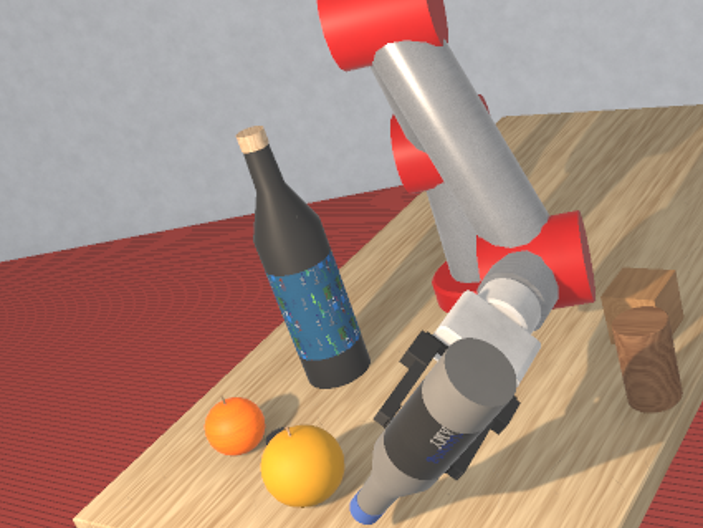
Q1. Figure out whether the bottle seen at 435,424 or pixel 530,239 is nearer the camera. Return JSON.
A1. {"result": "bottle seen at 435,424"}

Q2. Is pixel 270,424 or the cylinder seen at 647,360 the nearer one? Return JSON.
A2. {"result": "cylinder seen at 647,360"}

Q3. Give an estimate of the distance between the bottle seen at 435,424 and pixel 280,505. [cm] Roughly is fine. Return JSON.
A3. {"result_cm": 30}

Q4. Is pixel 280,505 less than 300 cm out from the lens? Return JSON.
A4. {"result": true}

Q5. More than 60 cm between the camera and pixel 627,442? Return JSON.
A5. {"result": true}

